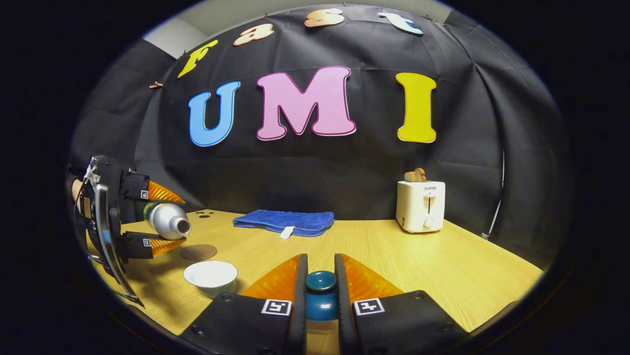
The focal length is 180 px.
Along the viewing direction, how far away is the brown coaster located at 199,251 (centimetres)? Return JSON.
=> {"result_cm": 31.9}
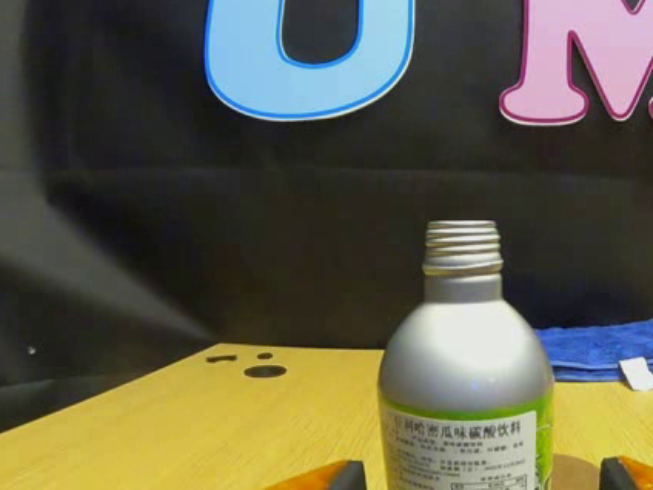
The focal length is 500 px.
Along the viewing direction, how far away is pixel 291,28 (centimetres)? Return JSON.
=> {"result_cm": 60.6}
